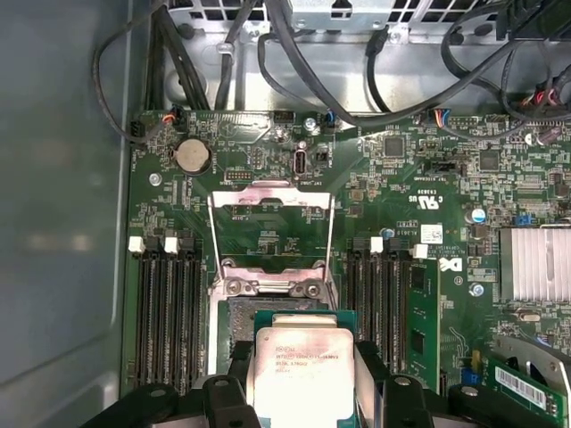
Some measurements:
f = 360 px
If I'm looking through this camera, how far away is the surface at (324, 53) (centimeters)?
Looks like 23.6 centimeters.
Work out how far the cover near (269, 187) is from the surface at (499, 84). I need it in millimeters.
Estimated: 159 millimeters.
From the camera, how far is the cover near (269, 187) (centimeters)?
About 21.5 centimeters.
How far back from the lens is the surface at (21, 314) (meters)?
Looks like 0.135 meters.
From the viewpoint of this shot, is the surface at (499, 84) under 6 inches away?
No
